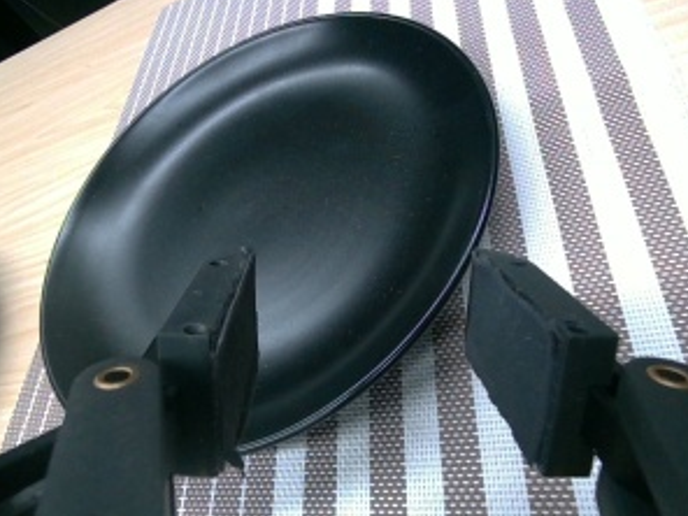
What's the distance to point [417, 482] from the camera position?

0.15 meters

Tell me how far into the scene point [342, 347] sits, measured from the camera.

0.18 meters

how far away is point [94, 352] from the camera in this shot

0.21 meters

